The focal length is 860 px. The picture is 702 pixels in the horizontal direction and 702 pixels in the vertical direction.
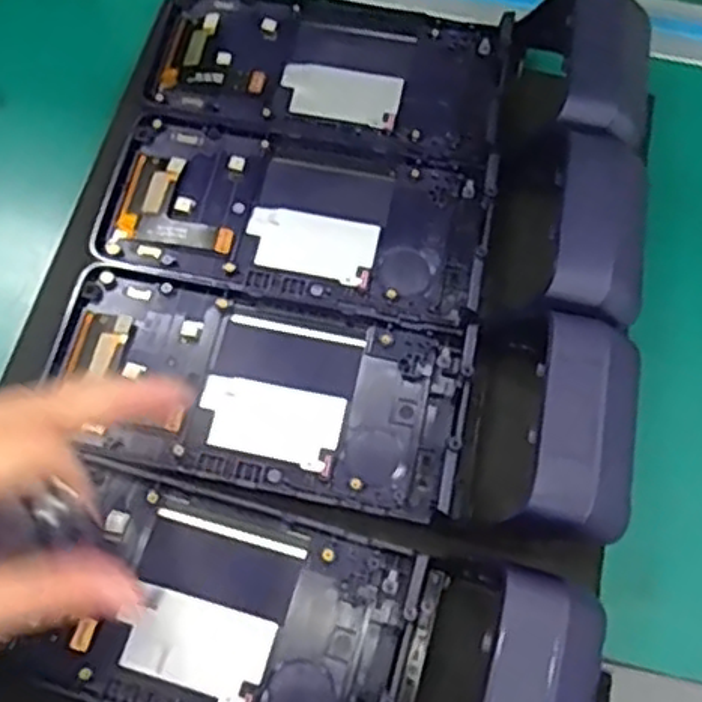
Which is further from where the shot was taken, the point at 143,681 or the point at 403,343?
the point at 403,343

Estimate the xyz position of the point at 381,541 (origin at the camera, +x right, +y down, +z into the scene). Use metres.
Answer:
(0.011, 0.070, 0.317)

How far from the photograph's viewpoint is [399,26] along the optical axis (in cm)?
42.5

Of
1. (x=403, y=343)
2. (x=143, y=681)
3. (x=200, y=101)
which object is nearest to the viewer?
(x=143, y=681)

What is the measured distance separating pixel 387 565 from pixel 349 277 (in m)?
0.121

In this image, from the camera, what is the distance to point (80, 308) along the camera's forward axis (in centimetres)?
35.5

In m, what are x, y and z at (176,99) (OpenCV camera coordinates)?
(-0.081, -0.117, 0.400)

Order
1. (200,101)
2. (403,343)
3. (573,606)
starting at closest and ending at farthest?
(573,606)
(403,343)
(200,101)

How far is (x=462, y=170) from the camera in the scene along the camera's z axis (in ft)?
1.262

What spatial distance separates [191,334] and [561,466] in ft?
0.513

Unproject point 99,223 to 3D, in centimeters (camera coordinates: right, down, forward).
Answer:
(-10.9, -5.6, 37.3)

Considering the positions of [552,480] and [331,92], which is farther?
[331,92]

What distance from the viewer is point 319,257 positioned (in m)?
0.368

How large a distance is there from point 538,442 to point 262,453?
0.347 ft

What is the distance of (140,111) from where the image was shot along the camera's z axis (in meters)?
0.396

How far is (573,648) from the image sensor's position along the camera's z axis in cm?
26.8

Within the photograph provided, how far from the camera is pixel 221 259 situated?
1.197ft

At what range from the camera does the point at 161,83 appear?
40.4 cm

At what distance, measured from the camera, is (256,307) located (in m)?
0.358

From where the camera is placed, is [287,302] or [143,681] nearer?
[143,681]

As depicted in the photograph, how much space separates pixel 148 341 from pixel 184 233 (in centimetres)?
5.2

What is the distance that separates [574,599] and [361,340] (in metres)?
0.133

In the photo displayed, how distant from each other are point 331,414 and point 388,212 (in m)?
0.098
